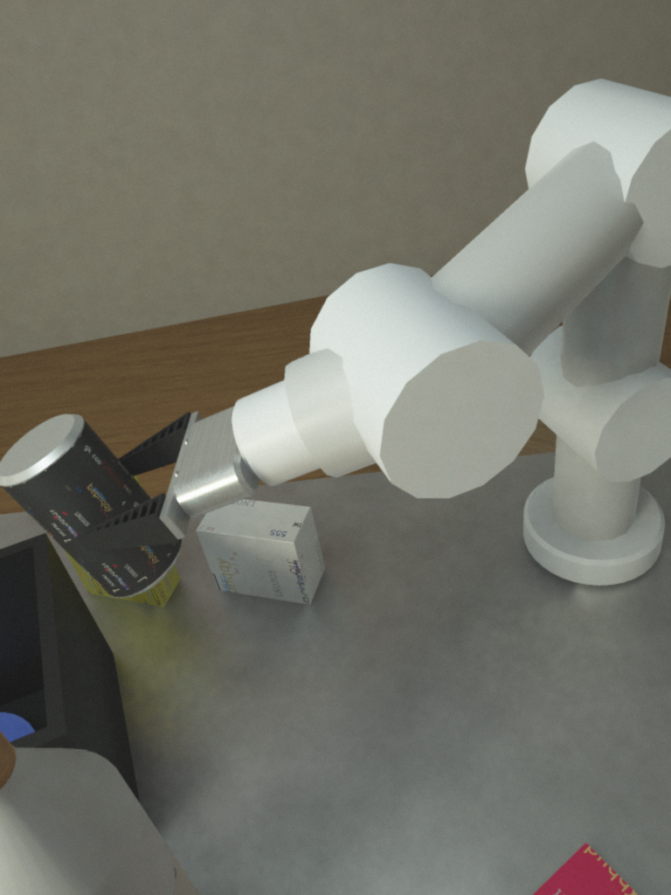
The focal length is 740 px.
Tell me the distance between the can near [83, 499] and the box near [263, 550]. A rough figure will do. 26 centimeters
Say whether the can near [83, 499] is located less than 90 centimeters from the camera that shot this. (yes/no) Yes
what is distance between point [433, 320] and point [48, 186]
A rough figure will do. 262 centimeters
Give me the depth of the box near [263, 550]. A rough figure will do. 70 centimeters
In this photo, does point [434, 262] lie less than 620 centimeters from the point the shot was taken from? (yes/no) Yes
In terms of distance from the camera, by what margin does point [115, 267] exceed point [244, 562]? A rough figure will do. 212 centimeters
